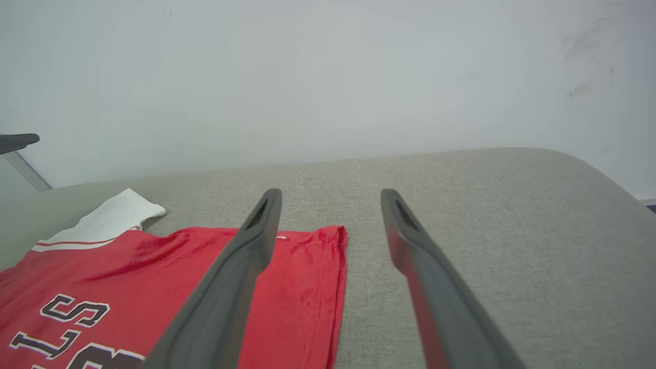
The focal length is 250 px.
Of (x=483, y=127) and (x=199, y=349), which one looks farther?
(x=483, y=127)

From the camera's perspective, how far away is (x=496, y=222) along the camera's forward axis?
260 millimetres

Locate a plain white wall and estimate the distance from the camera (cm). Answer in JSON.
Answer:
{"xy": [318, 77], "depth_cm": 48.6}

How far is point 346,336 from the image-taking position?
0.625ft

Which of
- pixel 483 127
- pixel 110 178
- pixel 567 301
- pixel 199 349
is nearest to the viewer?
pixel 199 349

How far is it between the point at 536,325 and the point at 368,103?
42.8cm

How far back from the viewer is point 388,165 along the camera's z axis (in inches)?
15.17

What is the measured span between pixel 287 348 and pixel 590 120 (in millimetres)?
682

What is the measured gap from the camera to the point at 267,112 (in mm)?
538

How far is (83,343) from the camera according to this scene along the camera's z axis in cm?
21.0

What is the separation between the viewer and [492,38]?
1.381ft

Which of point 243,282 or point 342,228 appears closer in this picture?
point 243,282

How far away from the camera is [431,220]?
27.3 cm

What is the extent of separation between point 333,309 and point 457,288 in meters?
0.163

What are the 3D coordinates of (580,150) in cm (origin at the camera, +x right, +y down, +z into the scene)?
(54.7, -6.7, 51.9)

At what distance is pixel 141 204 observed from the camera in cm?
36.9

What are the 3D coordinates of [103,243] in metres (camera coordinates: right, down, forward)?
(-0.289, 0.079, 0.315)

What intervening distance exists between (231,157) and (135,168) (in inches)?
11.75
